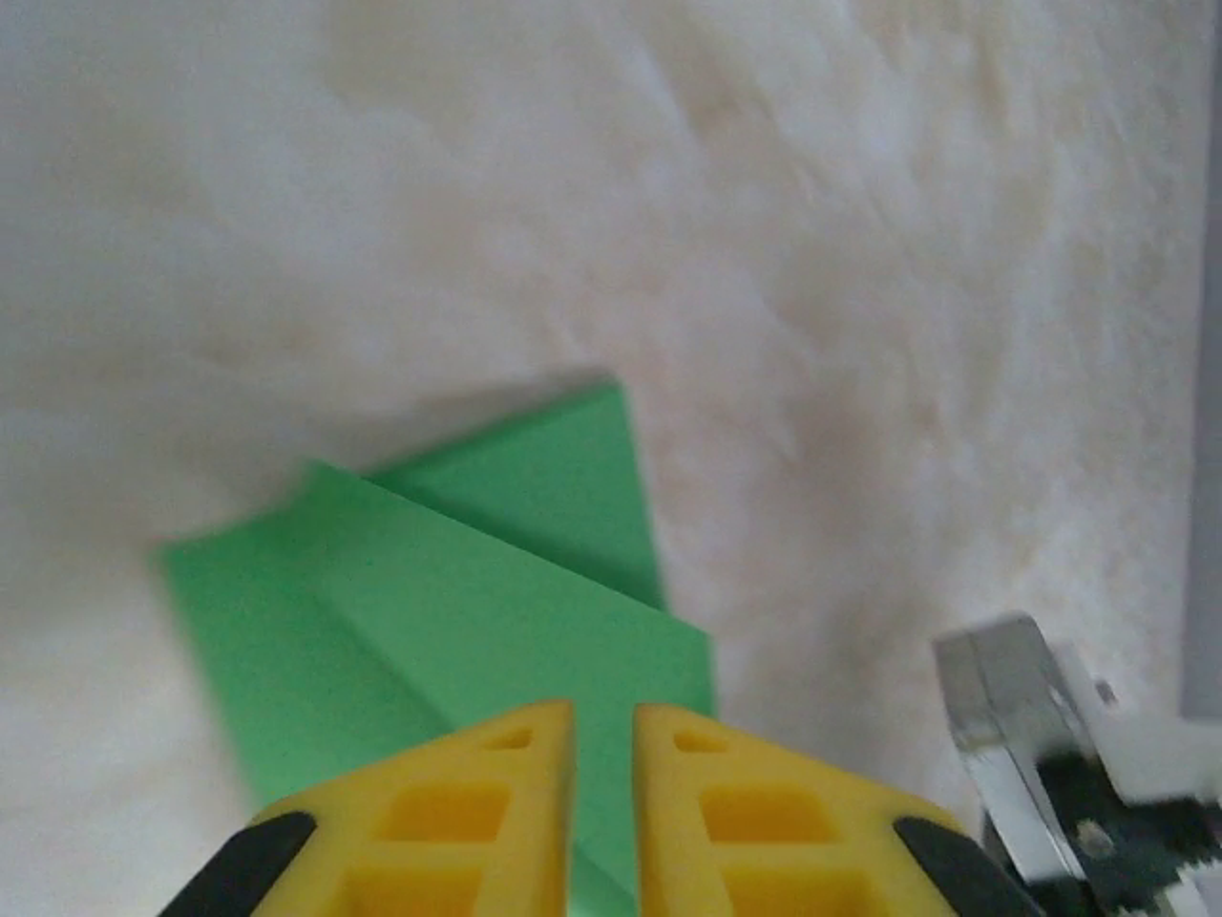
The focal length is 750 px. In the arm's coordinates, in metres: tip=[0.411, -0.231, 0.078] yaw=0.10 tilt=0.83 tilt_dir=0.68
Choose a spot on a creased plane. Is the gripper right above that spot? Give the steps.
Creased plane: at (480, 612)
Going straight down, the gripper lands at: (392, 643)
Error right in the picture ~ 0.018 m
Error up in the picture ~ 0.003 m
Picture right, in the arm's axes = (cos(yaw), sin(yaw)) = (cos(0.10), sin(0.10)) = (0.995, 0.100)
Picture up, in the arm's axes = (-sin(yaw), cos(yaw)) = (-0.100, 0.995)
Move = error right * picture right + error up * picture up = 0.018 * (0.995, 0.100) + 0.003 * (-0.100, 0.995) = (0.018, 0.005) m
New position = tip + move = (0.411, -0.231) + (0.018, 0.005) = (0.429, -0.226) m
Length of the move = sqrt(0.018**2 + 0.005**2) = 0.019 m
Lined up (within 0.02 m)? 0.019 < 0.02, so yes
